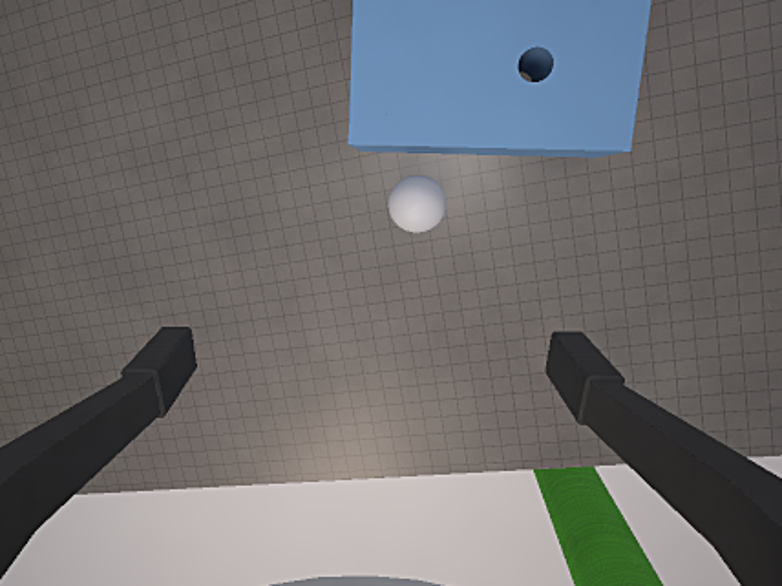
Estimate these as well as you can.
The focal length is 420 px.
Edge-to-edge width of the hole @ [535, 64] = 2.1 centimeters
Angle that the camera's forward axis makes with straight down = 15 degrees
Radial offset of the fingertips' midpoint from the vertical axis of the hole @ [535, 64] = 14.3 centimeters
